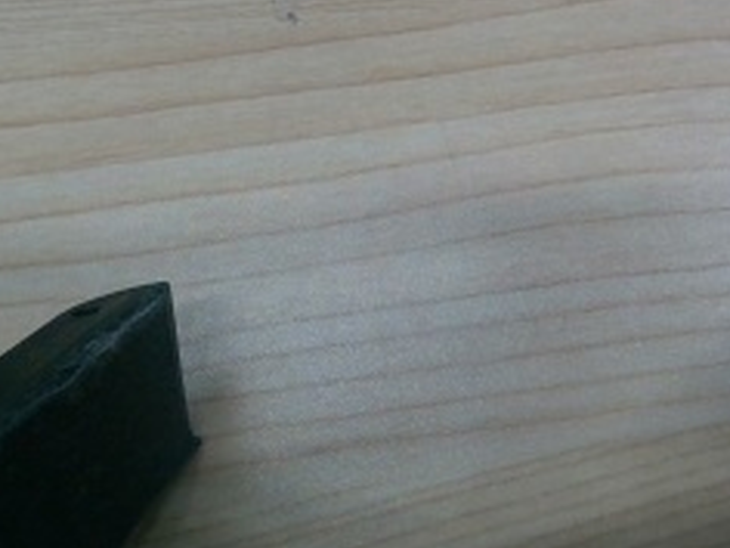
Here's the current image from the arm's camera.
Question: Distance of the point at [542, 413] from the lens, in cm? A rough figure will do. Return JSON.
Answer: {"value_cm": 10}

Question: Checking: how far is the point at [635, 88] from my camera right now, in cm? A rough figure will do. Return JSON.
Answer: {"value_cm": 13}

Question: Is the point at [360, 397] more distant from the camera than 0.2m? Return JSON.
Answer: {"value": false}

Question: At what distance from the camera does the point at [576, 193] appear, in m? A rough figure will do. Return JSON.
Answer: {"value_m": 0.12}

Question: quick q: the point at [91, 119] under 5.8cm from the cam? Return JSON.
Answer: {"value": false}

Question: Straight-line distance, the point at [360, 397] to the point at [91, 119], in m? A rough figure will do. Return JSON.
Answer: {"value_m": 0.08}

